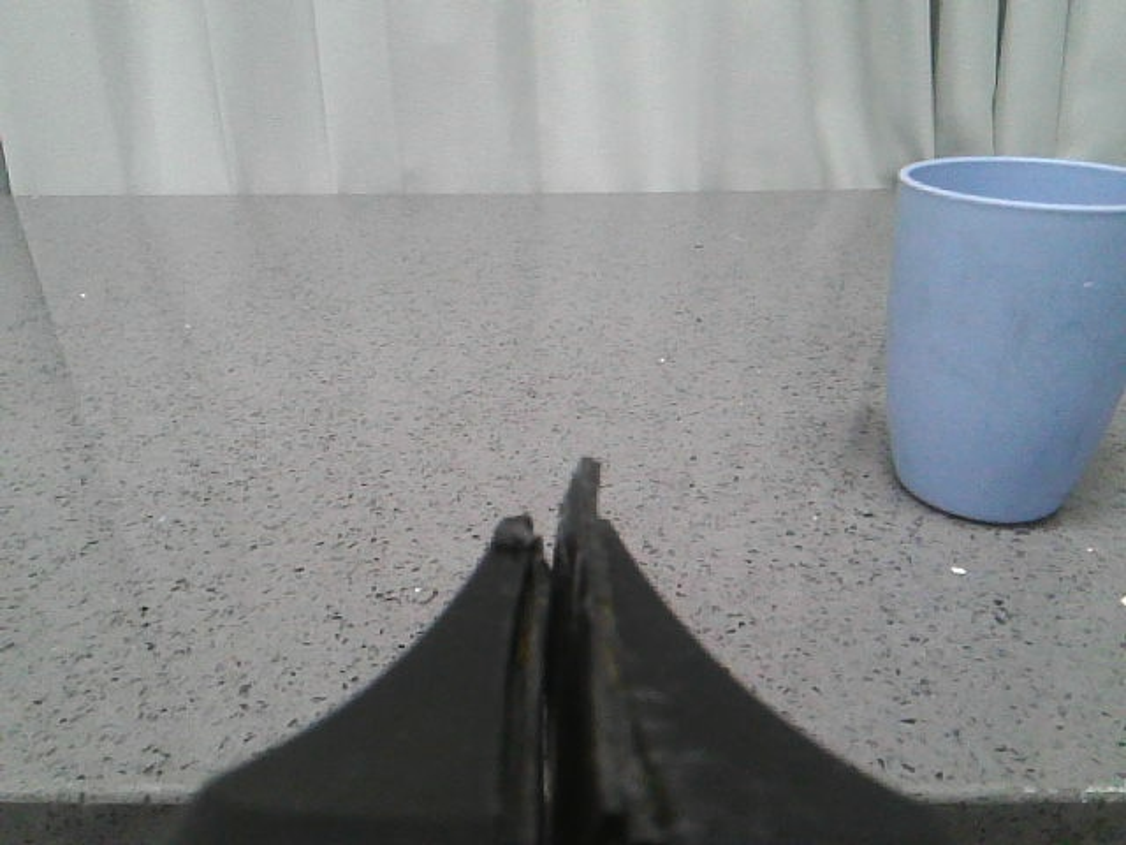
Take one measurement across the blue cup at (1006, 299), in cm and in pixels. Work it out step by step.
Physical size: about 12.1 cm
Edge pixels: (1006, 157), (1006, 521)
Size in pixels = 521 - 157 = 364 px
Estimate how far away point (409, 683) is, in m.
0.075
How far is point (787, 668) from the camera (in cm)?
22.2
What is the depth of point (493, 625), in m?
0.086
